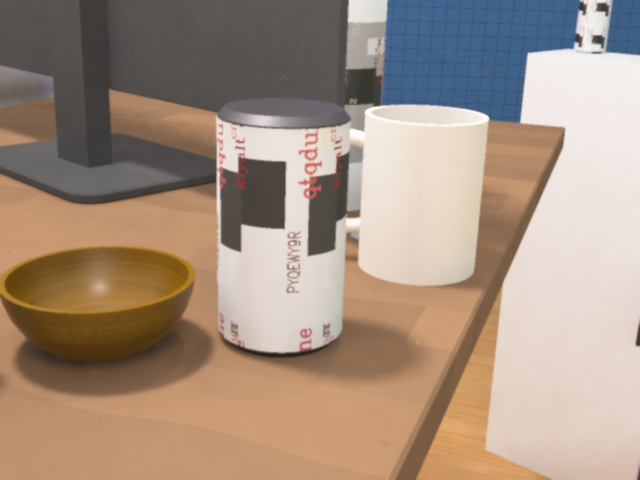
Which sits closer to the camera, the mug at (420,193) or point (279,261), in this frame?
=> point (279,261)
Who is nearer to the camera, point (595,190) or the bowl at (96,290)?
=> the bowl at (96,290)
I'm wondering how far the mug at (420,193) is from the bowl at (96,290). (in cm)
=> approx. 19.8 cm
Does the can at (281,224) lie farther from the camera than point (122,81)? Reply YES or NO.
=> NO
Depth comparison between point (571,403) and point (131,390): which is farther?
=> point (571,403)
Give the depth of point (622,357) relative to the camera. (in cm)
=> approx. 168.1 cm
